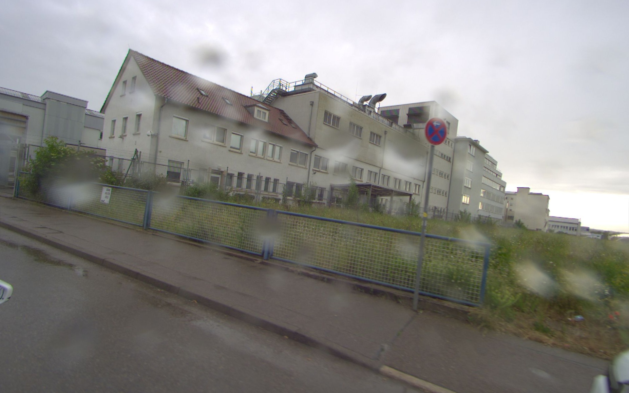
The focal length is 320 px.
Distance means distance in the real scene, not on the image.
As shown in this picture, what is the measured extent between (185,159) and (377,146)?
1057 inches

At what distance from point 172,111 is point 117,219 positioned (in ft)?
49.2

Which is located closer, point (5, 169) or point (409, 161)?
point (5, 169)

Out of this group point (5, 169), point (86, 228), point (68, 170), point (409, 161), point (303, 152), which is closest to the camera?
point (86, 228)

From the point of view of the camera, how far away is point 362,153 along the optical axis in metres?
40.7

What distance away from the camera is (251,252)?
285 inches

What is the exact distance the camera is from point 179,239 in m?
8.45

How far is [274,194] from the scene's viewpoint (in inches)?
1212

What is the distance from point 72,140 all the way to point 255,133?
5056 centimetres

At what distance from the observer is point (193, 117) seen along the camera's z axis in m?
24.0

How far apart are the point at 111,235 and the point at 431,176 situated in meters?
56.2

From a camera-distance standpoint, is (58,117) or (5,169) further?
(58,117)

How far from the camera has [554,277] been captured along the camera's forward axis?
24.5ft

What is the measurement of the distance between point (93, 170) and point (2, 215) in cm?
384

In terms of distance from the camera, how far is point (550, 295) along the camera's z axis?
600 centimetres

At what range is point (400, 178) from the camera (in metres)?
49.0

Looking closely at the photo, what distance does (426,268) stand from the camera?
220 inches

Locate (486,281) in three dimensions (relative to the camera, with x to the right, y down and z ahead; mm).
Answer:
(2717, 1164, 5131)

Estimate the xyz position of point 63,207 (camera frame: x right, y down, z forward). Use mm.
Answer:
(-8827, 83, 11304)

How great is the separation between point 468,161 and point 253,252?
2596 inches

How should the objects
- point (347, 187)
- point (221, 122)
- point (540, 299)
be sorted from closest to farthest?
point (540, 299)
point (221, 122)
point (347, 187)

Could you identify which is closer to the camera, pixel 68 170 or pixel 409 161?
pixel 68 170

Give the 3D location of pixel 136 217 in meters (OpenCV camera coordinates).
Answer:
(-5.19, 0.34, 9.31)
